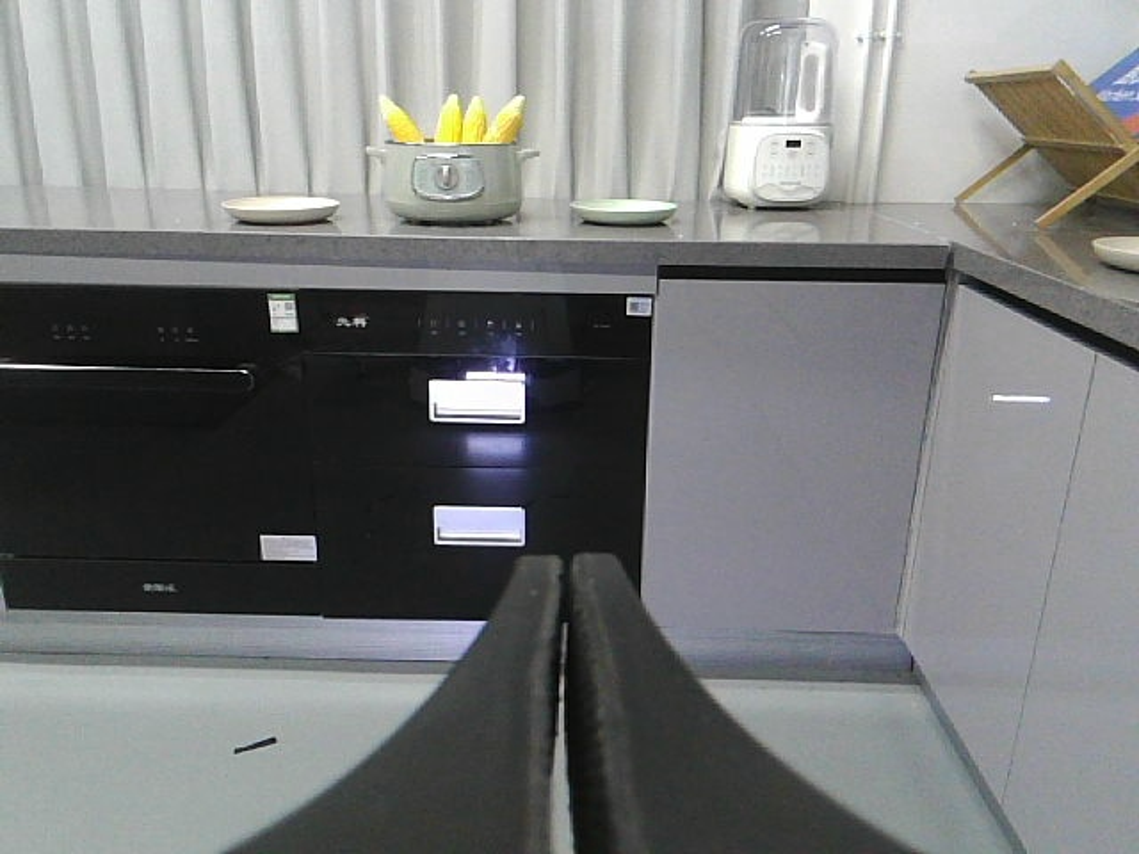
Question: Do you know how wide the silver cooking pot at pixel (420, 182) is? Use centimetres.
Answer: 12.4 centimeters

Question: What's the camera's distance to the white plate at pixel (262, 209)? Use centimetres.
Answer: 148.4 centimeters

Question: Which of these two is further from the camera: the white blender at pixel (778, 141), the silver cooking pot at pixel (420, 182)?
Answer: the white blender

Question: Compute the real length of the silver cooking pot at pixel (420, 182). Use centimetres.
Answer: 23.9 centimeters

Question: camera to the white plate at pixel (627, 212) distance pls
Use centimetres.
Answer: 152.1 centimeters

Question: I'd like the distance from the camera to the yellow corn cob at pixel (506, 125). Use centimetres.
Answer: 153.6 centimeters

